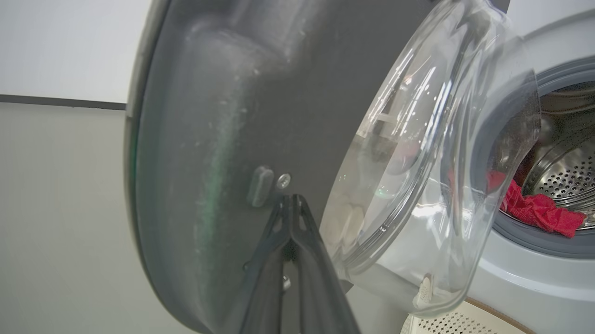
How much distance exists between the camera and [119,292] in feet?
1.559

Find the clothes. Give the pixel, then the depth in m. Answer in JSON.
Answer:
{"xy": [539, 213], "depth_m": 0.423}

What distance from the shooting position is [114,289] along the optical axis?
0.479 meters

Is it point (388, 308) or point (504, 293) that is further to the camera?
point (388, 308)

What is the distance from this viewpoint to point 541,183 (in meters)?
0.601

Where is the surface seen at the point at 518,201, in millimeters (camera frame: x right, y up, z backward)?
(461, -82, -452)

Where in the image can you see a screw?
[284,180]

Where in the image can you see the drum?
(567, 172)

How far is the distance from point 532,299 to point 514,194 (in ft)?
0.672

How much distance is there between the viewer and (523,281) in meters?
0.414

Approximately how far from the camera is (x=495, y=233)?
0.428 m

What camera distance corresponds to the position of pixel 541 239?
0.383 m

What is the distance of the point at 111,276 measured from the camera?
0.498 metres

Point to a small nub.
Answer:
(260,185)

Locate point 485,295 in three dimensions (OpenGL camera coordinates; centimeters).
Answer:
(39.7, -28.1, -45.5)

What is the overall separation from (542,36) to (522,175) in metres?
0.484

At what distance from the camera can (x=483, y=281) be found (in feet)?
1.477

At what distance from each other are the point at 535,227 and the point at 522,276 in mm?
100

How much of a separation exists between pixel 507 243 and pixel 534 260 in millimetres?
53
